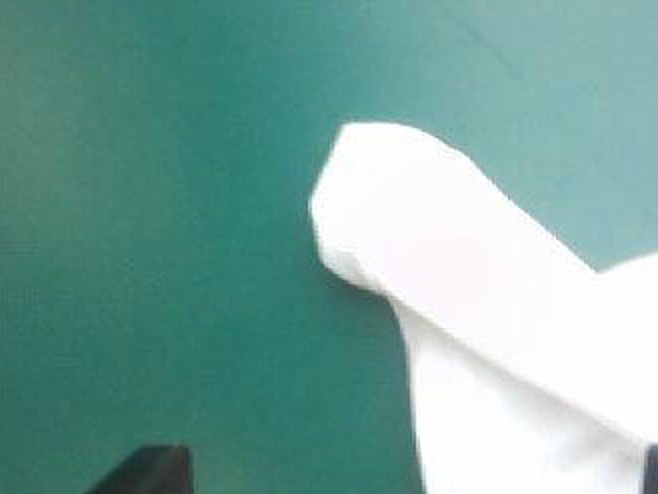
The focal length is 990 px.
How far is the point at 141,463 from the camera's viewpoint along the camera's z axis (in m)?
0.11

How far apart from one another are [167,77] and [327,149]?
65 mm

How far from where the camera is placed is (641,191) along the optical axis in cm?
31.5

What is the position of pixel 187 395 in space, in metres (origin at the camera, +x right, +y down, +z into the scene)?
(-0.047, 0.050, 0.339)

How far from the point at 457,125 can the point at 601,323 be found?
83 millimetres

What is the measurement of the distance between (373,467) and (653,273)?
0.11m

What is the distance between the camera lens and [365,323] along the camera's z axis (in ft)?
1.08

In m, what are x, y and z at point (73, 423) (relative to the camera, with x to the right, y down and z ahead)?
(-0.086, 0.060, 0.346)

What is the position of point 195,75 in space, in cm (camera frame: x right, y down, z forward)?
(-4.7, -6.1, 35.5)

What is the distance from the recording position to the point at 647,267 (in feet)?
0.99

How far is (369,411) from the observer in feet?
1.06

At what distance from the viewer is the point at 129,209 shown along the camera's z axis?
0.35m

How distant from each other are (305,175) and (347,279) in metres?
0.04

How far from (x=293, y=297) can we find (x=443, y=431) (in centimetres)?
6.8

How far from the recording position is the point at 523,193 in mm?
323

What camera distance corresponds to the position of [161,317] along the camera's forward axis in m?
0.34

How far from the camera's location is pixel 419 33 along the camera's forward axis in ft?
1.11

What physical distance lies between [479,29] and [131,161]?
130 millimetres
